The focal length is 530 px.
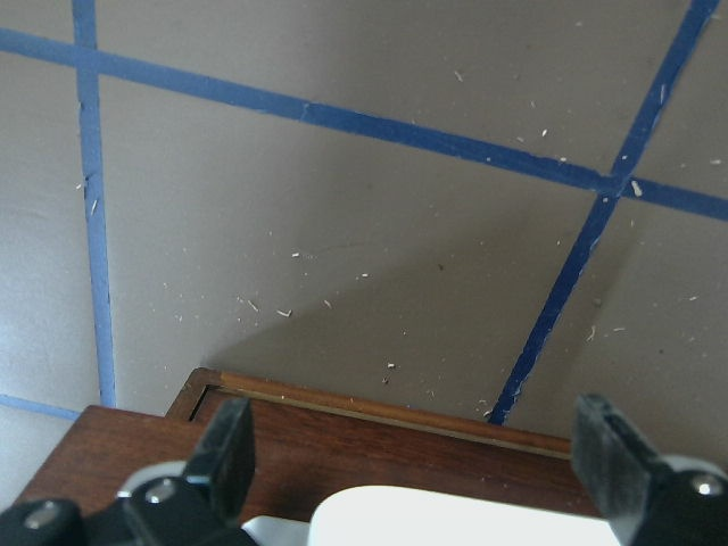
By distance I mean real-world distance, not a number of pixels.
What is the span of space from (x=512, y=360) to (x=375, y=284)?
88mm

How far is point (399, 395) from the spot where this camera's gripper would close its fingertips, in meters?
0.159

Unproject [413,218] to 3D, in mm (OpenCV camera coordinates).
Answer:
(19, -25, 254)

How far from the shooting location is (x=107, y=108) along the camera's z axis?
0.241m

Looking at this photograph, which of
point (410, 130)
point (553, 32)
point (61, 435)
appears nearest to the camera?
point (553, 32)

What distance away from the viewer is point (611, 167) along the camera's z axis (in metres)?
0.233

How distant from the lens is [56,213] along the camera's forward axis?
0.272 meters

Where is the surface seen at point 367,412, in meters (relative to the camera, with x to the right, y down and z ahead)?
(-0.003, 0.081, 0.306)

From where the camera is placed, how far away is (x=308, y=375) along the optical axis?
31.3 centimetres

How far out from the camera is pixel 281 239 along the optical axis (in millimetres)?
267

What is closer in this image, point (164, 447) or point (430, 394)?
point (164, 447)

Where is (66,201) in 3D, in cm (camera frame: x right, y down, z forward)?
(-15.5, -3.5, 26.8)

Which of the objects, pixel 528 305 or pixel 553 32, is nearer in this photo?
pixel 553 32

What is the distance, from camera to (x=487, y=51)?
0.213 meters

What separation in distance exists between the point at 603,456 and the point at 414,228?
0.504 feet

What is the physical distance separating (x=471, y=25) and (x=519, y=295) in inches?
5.11

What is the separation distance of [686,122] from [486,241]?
3.80 inches

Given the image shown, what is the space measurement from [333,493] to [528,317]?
132 millimetres

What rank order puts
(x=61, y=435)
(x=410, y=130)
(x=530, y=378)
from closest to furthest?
(x=410, y=130) → (x=530, y=378) → (x=61, y=435)

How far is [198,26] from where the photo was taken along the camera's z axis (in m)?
0.219

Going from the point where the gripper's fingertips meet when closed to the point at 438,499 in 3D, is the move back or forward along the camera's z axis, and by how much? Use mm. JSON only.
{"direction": "forward", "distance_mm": 28}

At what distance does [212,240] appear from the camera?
0.271 m

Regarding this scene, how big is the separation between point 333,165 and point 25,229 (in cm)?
17.1

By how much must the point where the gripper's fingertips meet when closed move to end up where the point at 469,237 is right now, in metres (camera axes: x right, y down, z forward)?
(0.035, -0.055, 0.097)

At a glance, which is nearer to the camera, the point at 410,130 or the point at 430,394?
the point at 410,130

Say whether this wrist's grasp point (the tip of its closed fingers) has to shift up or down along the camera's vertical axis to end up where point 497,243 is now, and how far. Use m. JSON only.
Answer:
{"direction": "up", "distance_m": 0.052}

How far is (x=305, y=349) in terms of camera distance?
303 mm
